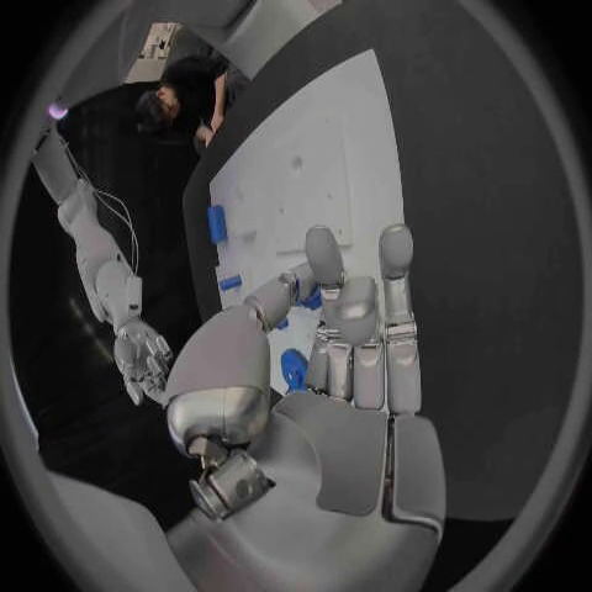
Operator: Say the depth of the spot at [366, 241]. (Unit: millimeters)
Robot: Roughly 149 millimeters from the viewpoint.
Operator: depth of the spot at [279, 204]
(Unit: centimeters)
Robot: 20.2 centimeters from the camera.
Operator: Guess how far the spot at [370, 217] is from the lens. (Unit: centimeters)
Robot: 14.2 centimeters from the camera.
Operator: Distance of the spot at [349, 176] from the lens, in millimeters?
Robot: That's 144 millimeters.
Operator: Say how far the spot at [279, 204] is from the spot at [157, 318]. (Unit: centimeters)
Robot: The distance is about 76.1 centimeters.
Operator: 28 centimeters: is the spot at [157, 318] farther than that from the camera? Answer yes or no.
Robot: yes
